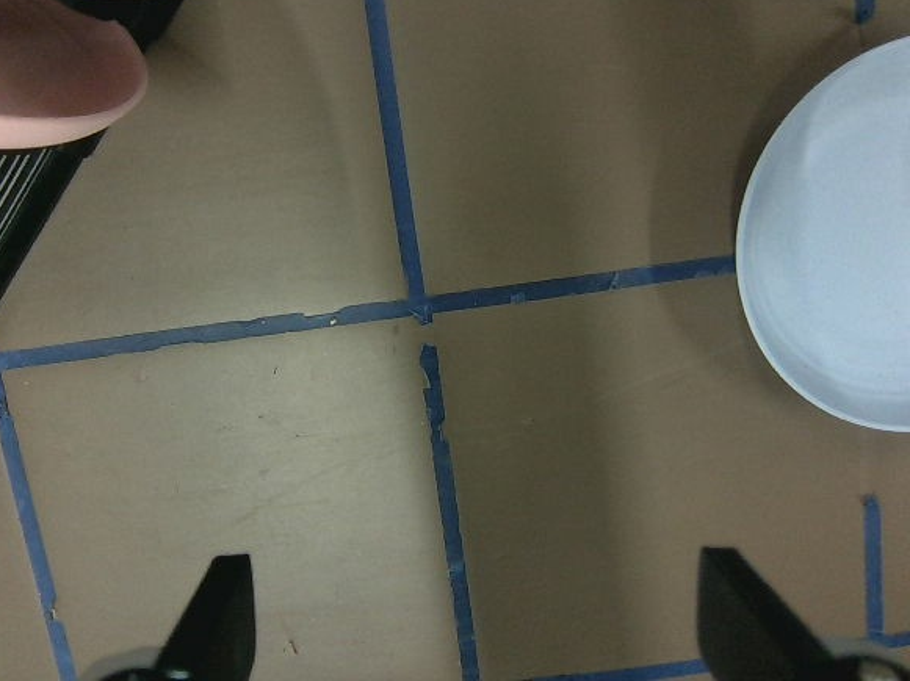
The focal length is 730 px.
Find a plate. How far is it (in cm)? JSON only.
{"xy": [824, 218], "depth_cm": 38.2}
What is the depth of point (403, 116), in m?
0.376
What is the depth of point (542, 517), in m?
0.417
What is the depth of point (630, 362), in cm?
40.0
